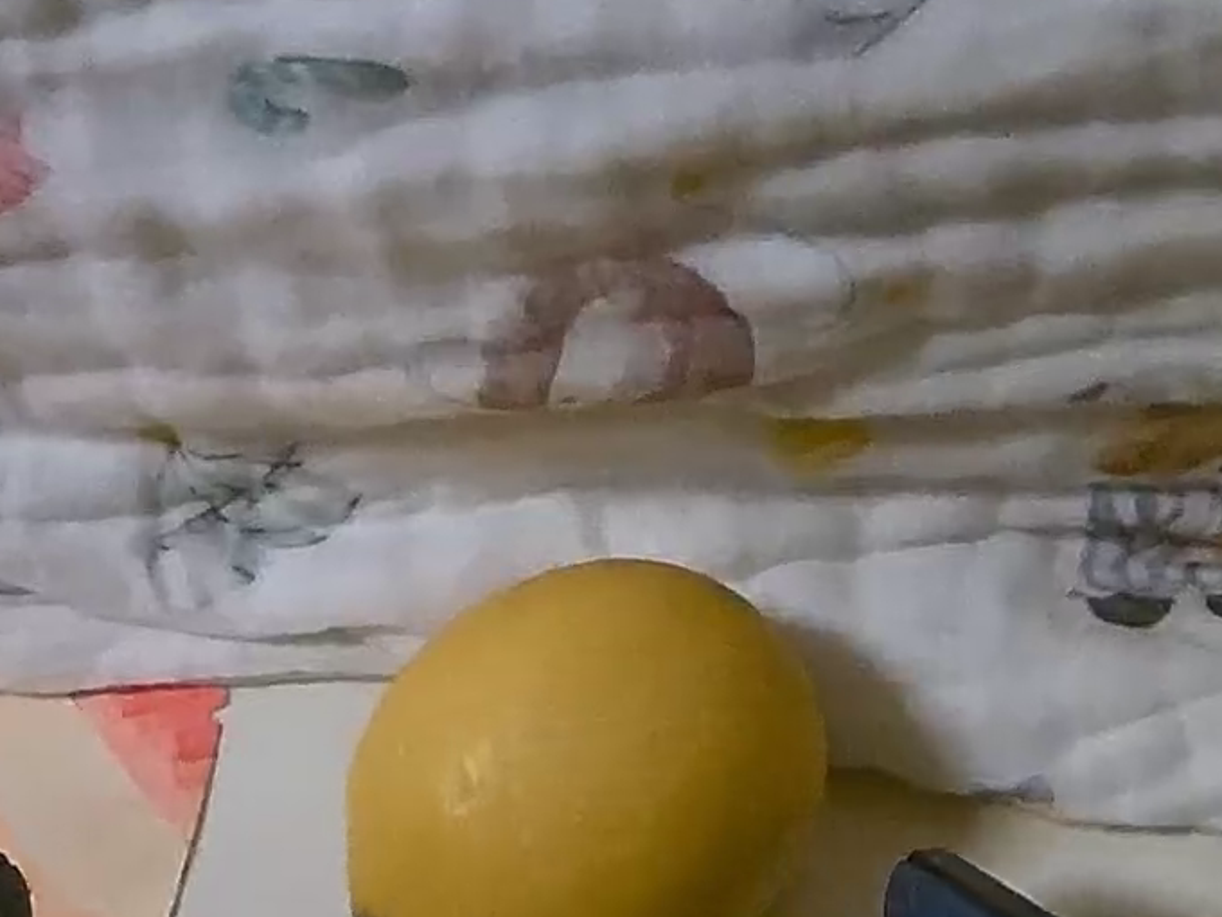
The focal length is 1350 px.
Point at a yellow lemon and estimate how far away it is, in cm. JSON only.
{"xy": [588, 781], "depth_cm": 14.9}
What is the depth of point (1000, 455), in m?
0.174
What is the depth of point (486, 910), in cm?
15.2
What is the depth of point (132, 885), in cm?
19.8
